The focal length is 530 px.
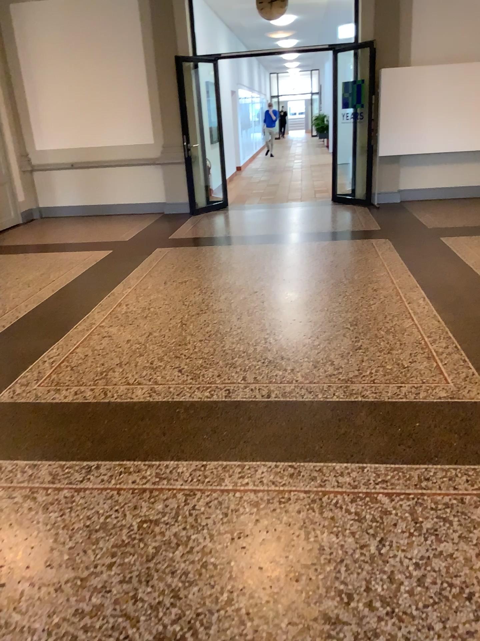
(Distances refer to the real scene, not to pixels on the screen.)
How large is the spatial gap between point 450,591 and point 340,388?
1.34 metres

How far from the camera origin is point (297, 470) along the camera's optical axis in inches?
89.4

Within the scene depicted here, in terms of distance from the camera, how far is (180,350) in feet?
11.6

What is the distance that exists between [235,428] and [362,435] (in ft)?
2.00

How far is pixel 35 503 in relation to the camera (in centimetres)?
218

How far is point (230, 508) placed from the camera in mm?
2086

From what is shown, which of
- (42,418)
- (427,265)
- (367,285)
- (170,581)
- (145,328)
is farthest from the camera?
(427,265)

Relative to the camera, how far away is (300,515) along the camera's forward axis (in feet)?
6.63

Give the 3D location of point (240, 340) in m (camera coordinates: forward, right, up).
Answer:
(3.63, 0.01, -0.18)

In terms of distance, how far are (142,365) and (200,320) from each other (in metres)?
0.80

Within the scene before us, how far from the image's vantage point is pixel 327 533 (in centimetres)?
193

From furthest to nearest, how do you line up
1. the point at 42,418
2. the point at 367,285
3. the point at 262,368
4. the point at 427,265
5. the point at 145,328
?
the point at 427,265 → the point at 367,285 → the point at 145,328 → the point at 262,368 → the point at 42,418

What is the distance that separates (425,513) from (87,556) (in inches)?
49.0

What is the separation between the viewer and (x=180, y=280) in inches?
196

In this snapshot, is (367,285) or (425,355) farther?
(367,285)

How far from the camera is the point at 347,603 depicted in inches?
65.1

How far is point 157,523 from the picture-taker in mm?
2029

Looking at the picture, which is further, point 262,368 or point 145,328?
point 145,328

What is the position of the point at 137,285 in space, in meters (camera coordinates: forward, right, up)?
(4.93, -0.94, 0.26)

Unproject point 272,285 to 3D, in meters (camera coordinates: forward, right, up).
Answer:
(4.68, 0.30, 0.25)

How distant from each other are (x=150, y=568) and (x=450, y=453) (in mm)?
1342

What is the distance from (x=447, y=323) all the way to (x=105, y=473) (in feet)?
8.21
